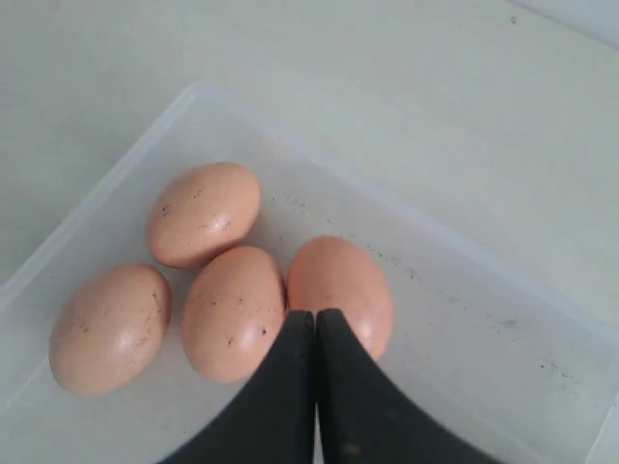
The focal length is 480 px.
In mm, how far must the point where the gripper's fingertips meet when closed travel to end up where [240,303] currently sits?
72

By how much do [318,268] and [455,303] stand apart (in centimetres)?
7.7

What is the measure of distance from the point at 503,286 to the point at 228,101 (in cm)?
17.4

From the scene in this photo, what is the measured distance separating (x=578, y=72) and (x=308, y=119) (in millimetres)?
156

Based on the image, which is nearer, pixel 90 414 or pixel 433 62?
pixel 90 414

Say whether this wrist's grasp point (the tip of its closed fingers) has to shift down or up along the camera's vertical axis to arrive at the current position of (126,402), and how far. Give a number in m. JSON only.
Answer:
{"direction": "down", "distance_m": 0.052}

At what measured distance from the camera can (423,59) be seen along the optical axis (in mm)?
277

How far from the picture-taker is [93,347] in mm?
184

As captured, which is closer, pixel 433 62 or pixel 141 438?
pixel 141 438

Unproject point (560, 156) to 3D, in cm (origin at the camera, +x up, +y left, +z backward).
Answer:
(3.0, -13.4, -25.6)

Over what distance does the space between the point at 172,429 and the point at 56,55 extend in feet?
0.719

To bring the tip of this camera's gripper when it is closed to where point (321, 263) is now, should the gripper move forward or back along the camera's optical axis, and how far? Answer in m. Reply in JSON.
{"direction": "forward", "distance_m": 0.074}

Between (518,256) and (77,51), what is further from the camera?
(77,51)

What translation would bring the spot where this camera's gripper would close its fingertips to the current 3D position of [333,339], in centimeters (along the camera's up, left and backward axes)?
(0.8, -0.4, 2.2)

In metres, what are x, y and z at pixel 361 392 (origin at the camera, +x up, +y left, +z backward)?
(-0.030, -0.009, -0.079)

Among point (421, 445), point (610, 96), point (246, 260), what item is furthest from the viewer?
point (610, 96)

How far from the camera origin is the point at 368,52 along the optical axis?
0.280m

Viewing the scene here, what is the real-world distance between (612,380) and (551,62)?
172 millimetres

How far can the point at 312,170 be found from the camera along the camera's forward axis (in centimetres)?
25.3

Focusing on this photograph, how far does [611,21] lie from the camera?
0.878 ft

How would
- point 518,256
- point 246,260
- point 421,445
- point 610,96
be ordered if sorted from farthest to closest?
1. point 610,96
2. point 518,256
3. point 246,260
4. point 421,445

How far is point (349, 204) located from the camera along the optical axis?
247mm

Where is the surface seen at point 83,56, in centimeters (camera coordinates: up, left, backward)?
(9.2, 13.1, -28.2)

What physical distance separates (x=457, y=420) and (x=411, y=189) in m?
0.111

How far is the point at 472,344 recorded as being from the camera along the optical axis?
223 millimetres

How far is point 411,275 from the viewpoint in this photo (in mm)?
233

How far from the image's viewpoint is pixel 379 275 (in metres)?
0.190
